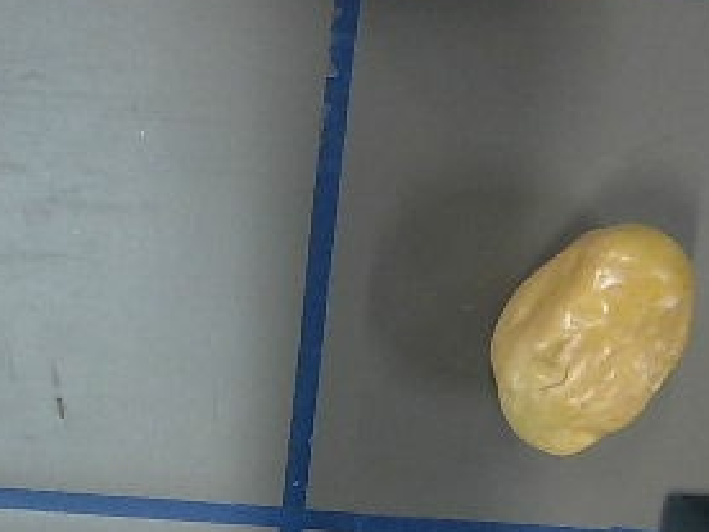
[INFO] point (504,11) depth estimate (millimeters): 462
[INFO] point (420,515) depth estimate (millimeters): 510
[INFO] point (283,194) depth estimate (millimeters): 467
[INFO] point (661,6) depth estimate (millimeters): 469
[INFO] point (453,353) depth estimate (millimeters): 489
